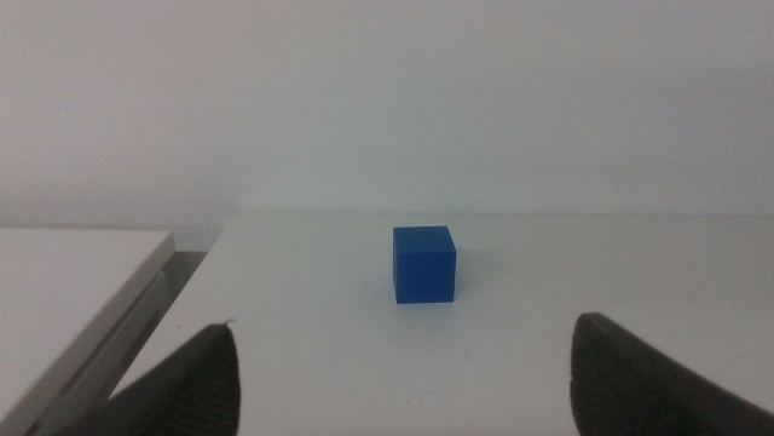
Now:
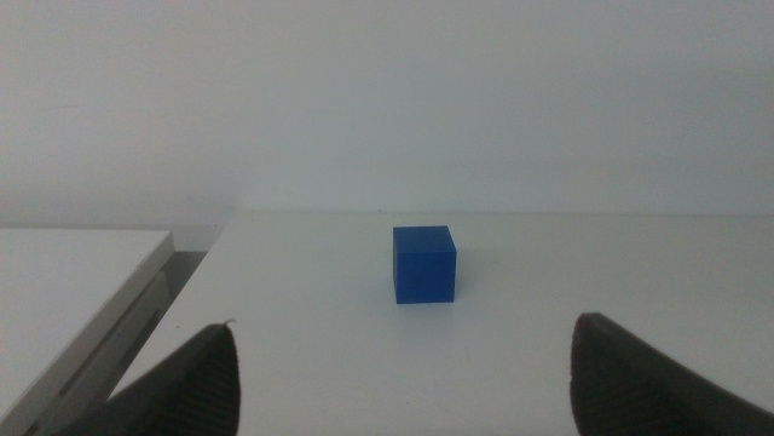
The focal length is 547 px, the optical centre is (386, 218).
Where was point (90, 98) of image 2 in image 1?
[90, 99]
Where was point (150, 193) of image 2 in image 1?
[151, 193]
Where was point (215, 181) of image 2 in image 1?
[216, 181]
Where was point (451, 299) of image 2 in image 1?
[451, 299]
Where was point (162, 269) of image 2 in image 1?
[163, 269]
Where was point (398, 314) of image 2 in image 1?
[398, 314]
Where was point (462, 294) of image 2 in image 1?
[462, 295]
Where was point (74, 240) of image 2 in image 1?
[75, 240]
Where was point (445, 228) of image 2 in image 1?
[445, 228]
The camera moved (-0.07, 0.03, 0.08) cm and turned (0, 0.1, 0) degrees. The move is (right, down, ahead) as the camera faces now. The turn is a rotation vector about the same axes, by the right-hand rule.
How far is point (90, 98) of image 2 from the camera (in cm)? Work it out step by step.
Same point in image 1: (90, 99)
Lens distortion: small
Corrected for the turn = (90, 99) rotated by (0, -0.1, 0) degrees = (89, 99)
Disparity in x = 89 - 90 = -1 px, too small to triangulate
Estimated depth ~ 58.7 cm
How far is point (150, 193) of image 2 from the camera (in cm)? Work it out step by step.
Same point in image 1: (151, 193)
Lens distortion: small
Corrected for the turn = (151, 193) rotated by (0, -0.1, 0) degrees = (150, 193)
Disparity in x = 150 - 150 = 0 px, too small to triangulate
Estimated depth ~ 63.4 cm
